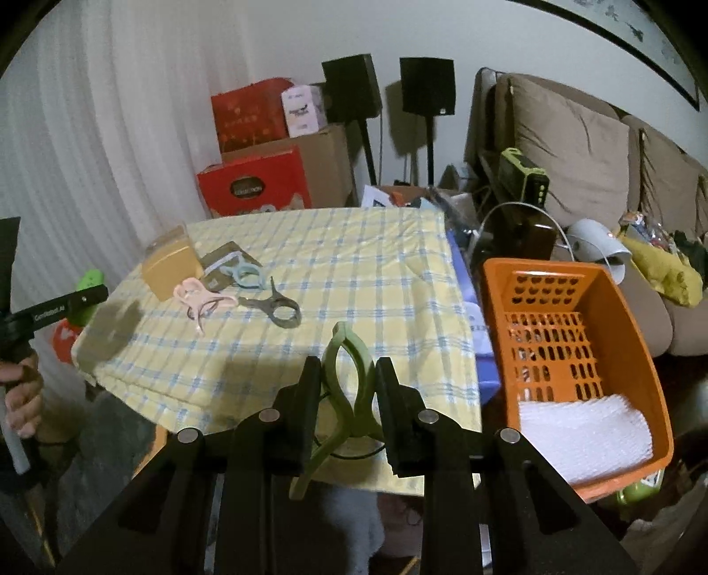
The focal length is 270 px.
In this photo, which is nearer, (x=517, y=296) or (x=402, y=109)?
(x=517, y=296)

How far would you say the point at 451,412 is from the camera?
0.176 m

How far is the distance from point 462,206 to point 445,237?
433 mm

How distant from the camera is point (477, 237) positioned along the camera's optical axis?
0.574m

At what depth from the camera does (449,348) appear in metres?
0.221

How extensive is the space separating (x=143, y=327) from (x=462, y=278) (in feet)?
1.412

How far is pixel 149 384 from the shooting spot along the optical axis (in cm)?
22.5

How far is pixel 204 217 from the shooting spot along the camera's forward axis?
0.674m

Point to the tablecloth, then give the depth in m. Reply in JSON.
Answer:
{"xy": [354, 274], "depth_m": 0.322}

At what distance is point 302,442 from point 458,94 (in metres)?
1.201

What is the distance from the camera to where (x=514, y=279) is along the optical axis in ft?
1.171

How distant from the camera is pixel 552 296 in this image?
350 mm

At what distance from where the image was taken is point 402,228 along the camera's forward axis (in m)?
0.381

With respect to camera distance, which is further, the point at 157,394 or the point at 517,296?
the point at 517,296

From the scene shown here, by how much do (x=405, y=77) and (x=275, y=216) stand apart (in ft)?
2.361

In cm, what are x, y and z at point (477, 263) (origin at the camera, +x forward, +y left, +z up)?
(56.5, -29.5, 6.6)

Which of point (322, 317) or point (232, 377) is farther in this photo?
point (322, 317)

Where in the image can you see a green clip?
(348, 389)

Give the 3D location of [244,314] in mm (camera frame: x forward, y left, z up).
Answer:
(293, 116, -24)
